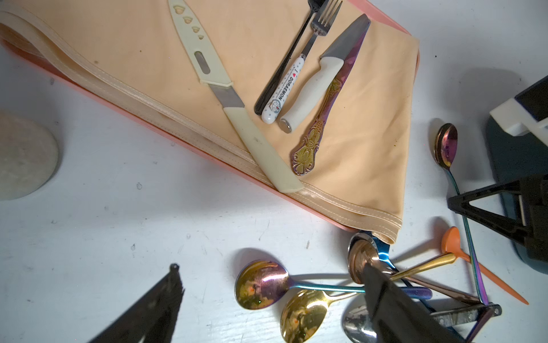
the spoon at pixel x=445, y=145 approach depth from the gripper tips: 17.7 cm
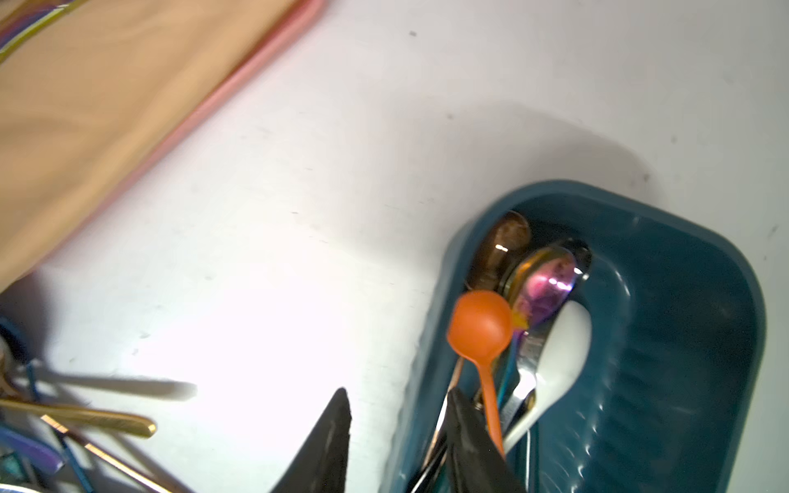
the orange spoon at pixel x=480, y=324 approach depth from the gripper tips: 5.6 cm
